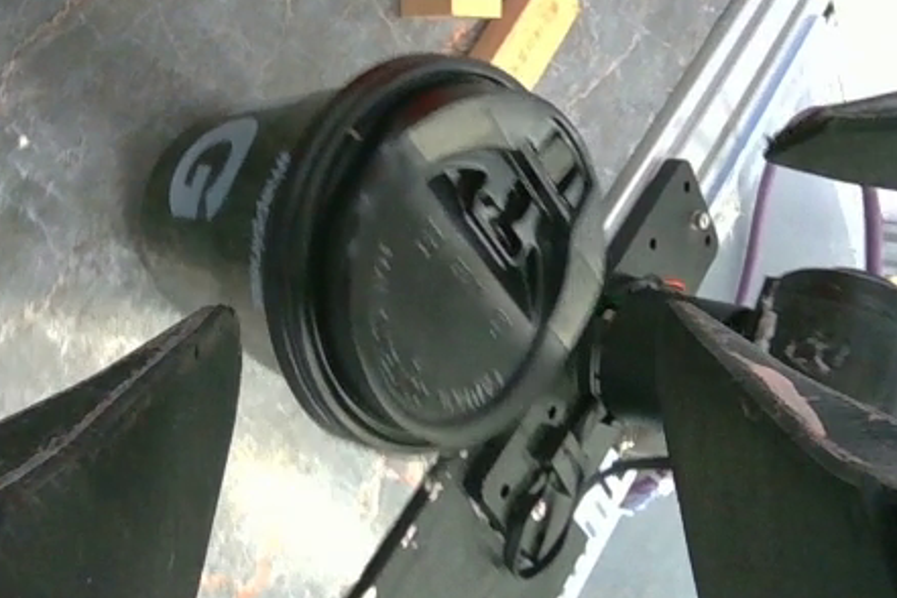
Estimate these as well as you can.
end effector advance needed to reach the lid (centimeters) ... 2.6
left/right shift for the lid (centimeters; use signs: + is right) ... 0.4
